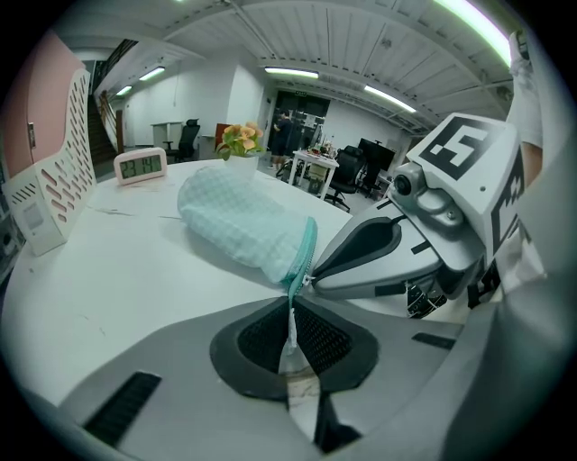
depth of pixel (344, 112)
Measure in meters. Digits only. Answer: 3.19
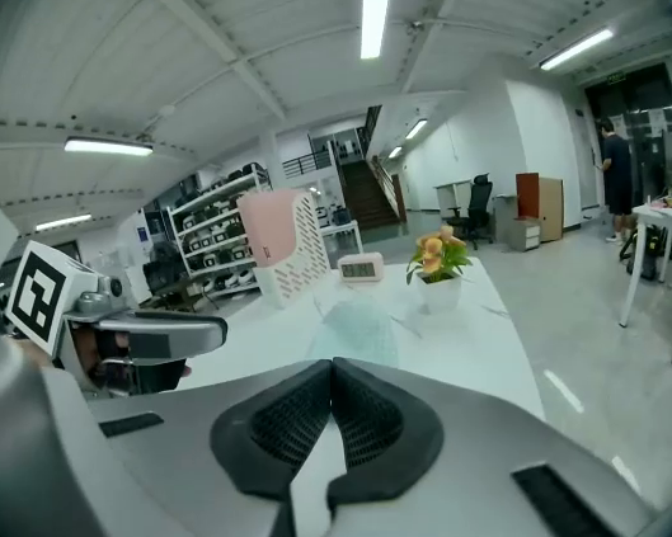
depth of pixel (318, 118)
Measure in meters. Digits only. Answer: 2.61
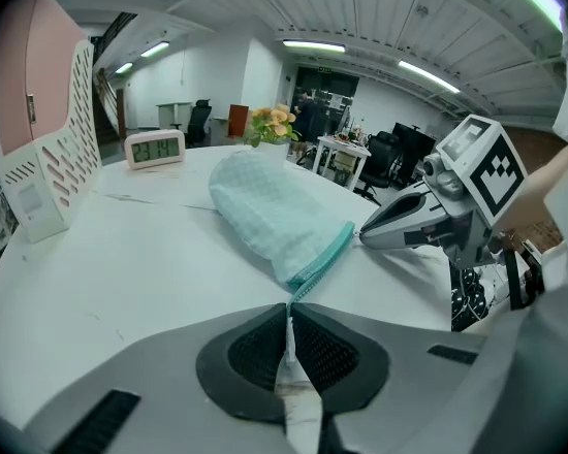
depth of pixel (275, 171)
Measure in meters. Digits only. Answer: 0.20
